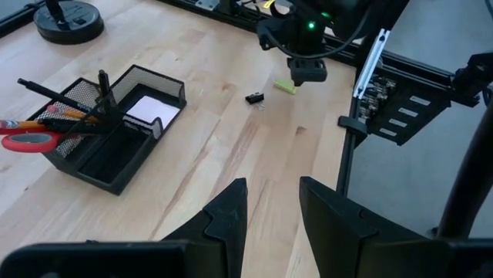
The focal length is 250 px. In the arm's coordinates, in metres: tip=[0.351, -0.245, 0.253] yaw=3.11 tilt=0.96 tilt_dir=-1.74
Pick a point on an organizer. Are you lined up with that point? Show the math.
Organizer: pixel (102, 158)
Going straight down, the gripper lands at: (218, 269)
Error right in the picture ≈ -0.188 m
Error up in the picture ≈ 0.146 m
Picture right, in the arm's axes = (cos(yaw), sin(yaw)) = (cos(3.11), sin(3.11)) = (-1.000, 0.032)
Picture up, in the arm's axes = (-sin(yaw), cos(yaw)) = (-0.032, -1.000)
Move = error right × picture right + error up × picture up = -0.188 × (-1.000, 0.032) + 0.146 × (-0.032, -1.000) = (0.183, -0.152) m
Target = tip + move = (0.351, -0.245) + (0.183, -0.152) = (0.534, -0.397) m
Distance to move = √(0.183² + (-0.152)²) = 0.238 m
Lined up (within 0.02 m)? 0.238 ≥ 0.02, so no
